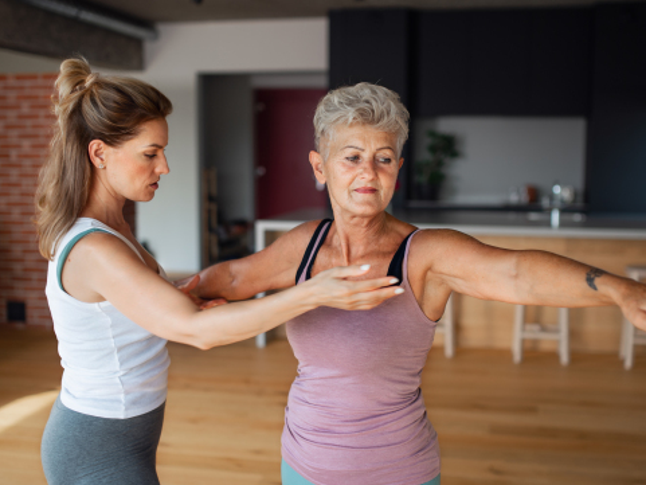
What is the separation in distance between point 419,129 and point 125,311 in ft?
22.9

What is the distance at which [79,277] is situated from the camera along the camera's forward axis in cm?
126

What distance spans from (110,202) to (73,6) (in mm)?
5798

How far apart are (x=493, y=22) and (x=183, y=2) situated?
3.24 metres

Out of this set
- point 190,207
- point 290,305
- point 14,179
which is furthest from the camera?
point 190,207

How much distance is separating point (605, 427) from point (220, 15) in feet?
19.7

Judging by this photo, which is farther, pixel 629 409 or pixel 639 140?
pixel 639 140

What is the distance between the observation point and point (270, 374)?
176 inches

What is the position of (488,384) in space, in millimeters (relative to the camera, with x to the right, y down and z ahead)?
(1074, 926, 4219)

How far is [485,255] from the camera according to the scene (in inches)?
50.3

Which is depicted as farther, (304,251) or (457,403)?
(457,403)

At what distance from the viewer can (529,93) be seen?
6834 mm

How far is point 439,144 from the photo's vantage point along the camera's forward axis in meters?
7.65

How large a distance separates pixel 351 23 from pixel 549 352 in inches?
160

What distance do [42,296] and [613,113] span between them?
567 cm

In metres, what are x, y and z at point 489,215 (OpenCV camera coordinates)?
(1.50, -0.24, 5.85)

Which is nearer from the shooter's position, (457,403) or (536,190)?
(457,403)

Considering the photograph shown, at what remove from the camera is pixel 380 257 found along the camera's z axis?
140 cm

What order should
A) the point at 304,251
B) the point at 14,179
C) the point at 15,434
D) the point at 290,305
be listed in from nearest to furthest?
the point at 290,305 → the point at 304,251 → the point at 15,434 → the point at 14,179

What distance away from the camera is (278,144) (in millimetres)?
9764

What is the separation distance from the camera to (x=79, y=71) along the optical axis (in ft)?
4.50

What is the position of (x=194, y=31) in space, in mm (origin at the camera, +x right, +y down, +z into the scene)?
(-1544, -2531, 7941)

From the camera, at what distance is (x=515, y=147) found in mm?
7679
